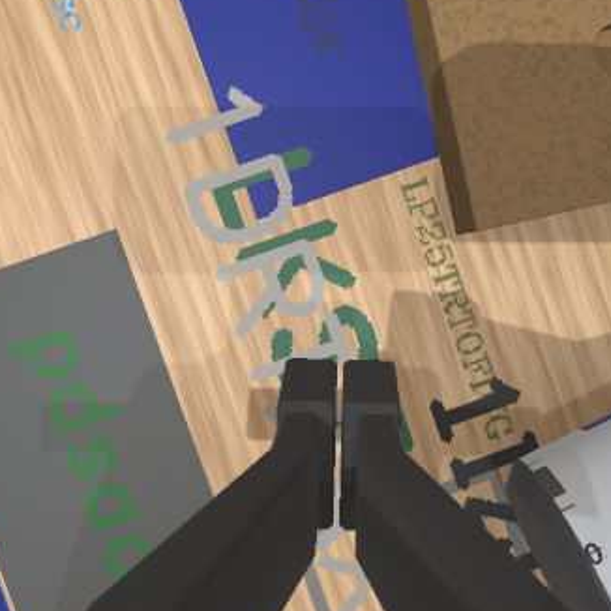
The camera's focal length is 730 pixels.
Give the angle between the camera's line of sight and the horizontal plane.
around 86°
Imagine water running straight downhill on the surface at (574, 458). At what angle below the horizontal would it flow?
around 75°
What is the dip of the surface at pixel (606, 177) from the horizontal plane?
around 0°
